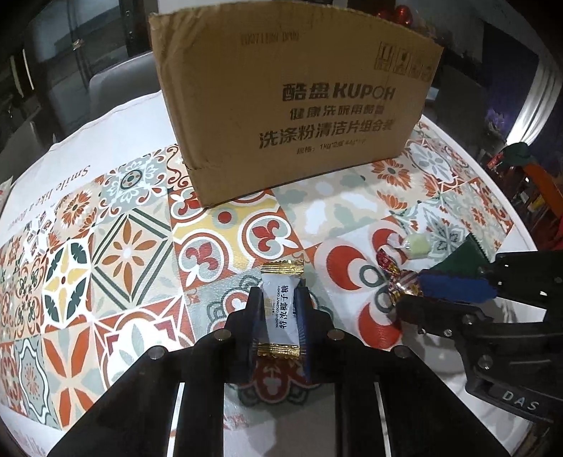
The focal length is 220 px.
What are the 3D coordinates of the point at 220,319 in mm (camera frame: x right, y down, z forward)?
(-39, 57, 127)

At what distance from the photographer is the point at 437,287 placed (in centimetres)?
10.8

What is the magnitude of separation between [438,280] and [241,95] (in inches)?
6.33

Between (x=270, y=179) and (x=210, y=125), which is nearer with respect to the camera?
(x=210, y=125)

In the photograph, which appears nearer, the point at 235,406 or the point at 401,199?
the point at 235,406

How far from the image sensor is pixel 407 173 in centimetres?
21.8

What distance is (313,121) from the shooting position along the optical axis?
0.14m

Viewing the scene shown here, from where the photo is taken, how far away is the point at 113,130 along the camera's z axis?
0.910 feet

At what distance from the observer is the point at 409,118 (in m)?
0.17

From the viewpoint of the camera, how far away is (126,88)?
353mm

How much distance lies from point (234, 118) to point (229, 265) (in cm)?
9.7

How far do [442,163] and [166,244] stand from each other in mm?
349

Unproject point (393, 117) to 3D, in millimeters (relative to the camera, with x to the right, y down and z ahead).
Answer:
(104, -105, 167)

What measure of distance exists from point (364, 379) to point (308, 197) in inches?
5.99

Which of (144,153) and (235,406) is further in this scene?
(144,153)

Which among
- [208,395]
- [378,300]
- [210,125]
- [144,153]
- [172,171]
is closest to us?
[208,395]

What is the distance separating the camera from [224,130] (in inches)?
4.76

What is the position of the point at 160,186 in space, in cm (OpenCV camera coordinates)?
(-12.0, -4.2, 19.2)

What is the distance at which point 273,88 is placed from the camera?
110mm

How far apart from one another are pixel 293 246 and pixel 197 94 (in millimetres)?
119

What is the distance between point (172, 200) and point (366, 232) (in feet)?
0.56

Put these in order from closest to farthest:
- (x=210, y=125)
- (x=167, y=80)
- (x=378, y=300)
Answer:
(x=167, y=80) < (x=210, y=125) < (x=378, y=300)

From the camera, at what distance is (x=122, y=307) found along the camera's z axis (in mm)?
124
